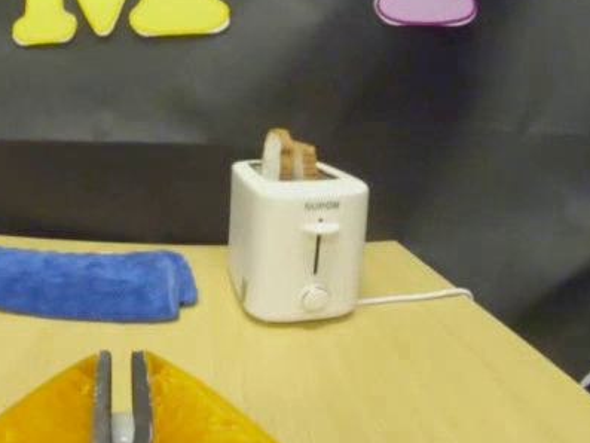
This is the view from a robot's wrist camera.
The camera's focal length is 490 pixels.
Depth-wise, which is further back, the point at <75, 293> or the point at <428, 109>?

the point at <428, 109>

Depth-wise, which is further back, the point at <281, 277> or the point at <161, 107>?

the point at <161, 107>

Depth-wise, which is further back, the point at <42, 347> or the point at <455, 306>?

the point at <455, 306>

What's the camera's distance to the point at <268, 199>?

46.6 centimetres

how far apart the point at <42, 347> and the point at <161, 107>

41.2 centimetres

